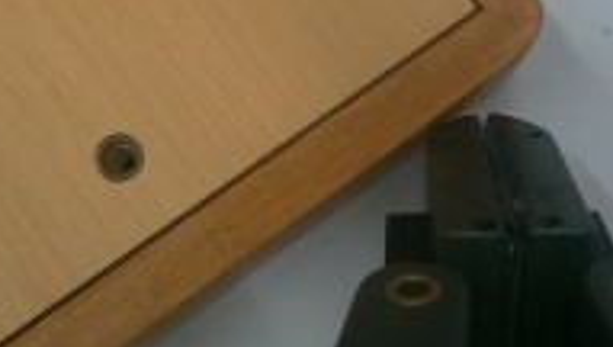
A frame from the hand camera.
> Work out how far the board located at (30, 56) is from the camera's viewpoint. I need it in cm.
Estimated at 10.2 cm.
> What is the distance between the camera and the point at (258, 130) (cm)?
Approximately 9.8 cm.
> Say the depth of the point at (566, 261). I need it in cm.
Looks like 7.1 cm.
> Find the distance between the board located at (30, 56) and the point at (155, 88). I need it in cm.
They're about 1.8 cm apart.
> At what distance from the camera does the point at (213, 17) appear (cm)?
Its depth is about 10.0 cm.
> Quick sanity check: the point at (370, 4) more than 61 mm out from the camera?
Yes.
